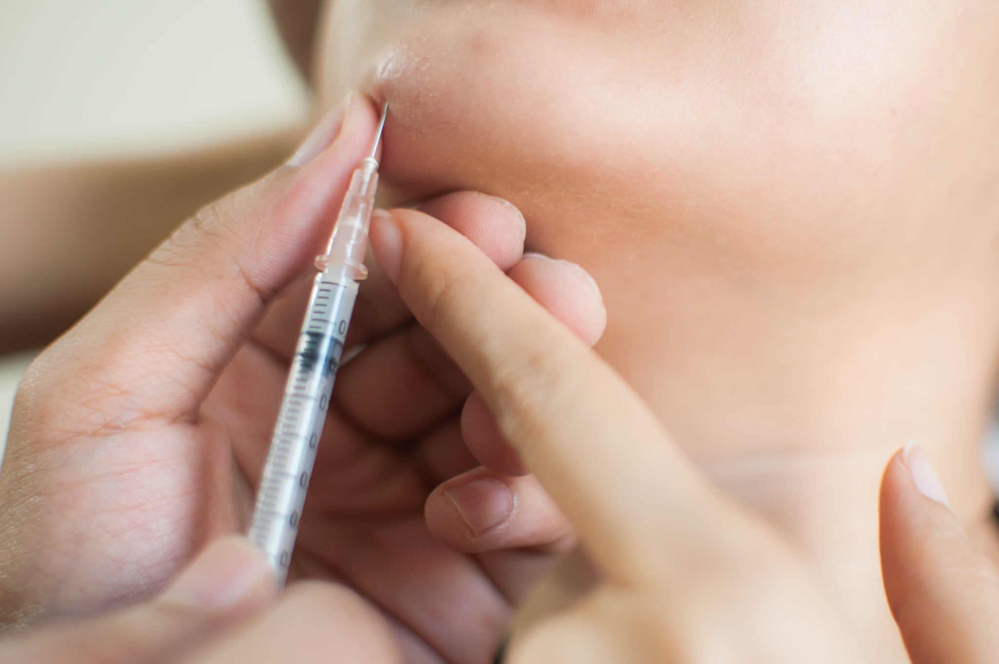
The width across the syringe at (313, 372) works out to 0.6 centimetres.
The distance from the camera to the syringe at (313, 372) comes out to 11.8 centimetres.
